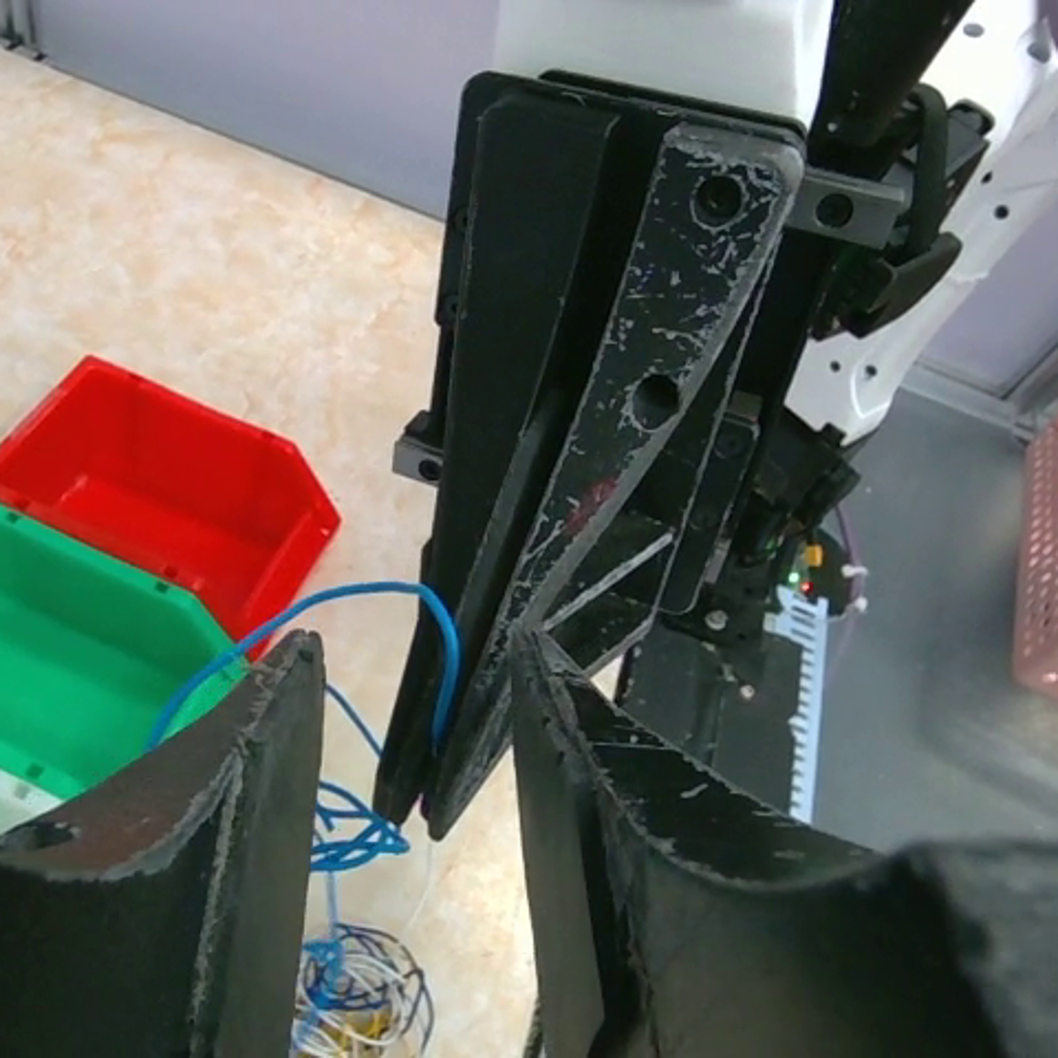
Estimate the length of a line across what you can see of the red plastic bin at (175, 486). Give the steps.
Real span ≈ 18.3 cm
Edges: (33, 411), (312, 567)
Span in the image = sqrt((312 - 33)^2 + (567 - 411)^2) = 320 px
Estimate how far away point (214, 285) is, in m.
0.752
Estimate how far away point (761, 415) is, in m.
0.191
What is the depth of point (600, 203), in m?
0.160
